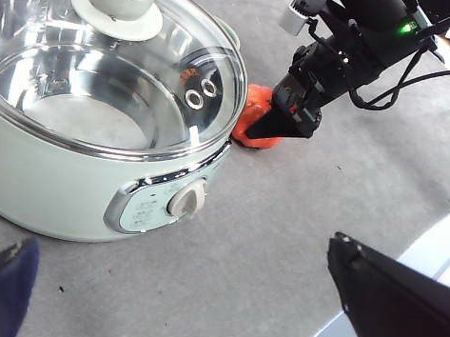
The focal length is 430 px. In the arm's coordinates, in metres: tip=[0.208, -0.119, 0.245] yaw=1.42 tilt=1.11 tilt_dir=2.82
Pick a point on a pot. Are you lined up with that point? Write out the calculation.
Pot: at (93, 87)
Where the gripper would land if lowered straight down: below the picture
Offset right in the picture: about -0.037 m
Offset up in the picture: about 0.310 m
Picture right, in the arm's axes = (cos(yaw), sin(yaw)) = (cos(1.42), sin(1.42)) = (0.150, 0.989)
Picture up, in the arm's axes = (-sin(yaw), cos(yaw)) = (-0.989, 0.150)
Move = offset right * picture right + offset up * picture up = -0.037 * (0.150, 0.989) + 0.310 * (-0.989, 0.150) = (-0.312, 0.010) m
New position = tip + move = (0.208, -0.119) + (-0.312, 0.010) = (-0.104, -0.109) m
Distance to move = sqrt((-0.312)^2 + 0.010^2) = 0.312 m
Lined up (within 0.02 m)? 0.312 >= 0.02, so no
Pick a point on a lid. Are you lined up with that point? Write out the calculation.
Lid: at (78, 46)
Where the gripper would land if lowered straight down: below the picture
Offset right in the picture: about -0.060 m
Offset up in the picture: about 0.309 m
Picture right, in the arm's axes = (cos(yaw), sin(yaw)) = (cos(1.42), sin(1.42)) = (0.150, 0.989)
Picture up, in the arm's axes = (-sin(yaw), cos(yaw)) = (-0.989, 0.150)
Move = offset right * picture right + offset up * picture up = -0.060 * (0.150, 0.989) + 0.309 * (-0.989, 0.150) = (-0.315, -0.013) m
New position = tip + move = (0.208, -0.119) + (-0.315, -0.013) = (-0.107, -0.132) m
Distance to move = sqrt((-0.315)^2 + (-0.013)^2) = 0.315 m
Lined up (within 0.02 m)? 0.315 >= 0.02, so no
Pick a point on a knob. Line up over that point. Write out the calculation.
Knob: at (188, 199)
Where the gripper would land if lowered straight down: below the picture
Offset right in the picture: about 0.053 m
Offset up in the picture: about 0.139 m
Picture right, in the arm's axes = (cos(yaw), sin(yaw)) = (cos(1.42), sin(1.42)) = (0.150, 0.989)
Picture up, in the arm's axes = (-sin(yaw), cos(yaw)) = (-0.989, 0.150)
Move = offset right * picture right + offset up * picture up = 0.053 * (0.150, 0.989) + 0.139 * (-0.989, 0.150) = (-0.130, 0.073) m
New position = tip + move = (0.208, -0.119) + (-0.130, 0.073) = (0.078, -0.046) m
Distance to move = sqrt((-0.130)^2 + 0.073^2) = 0.149 m
Already lined up (within 0.02 m)? 0.149 >= 0.02, so no
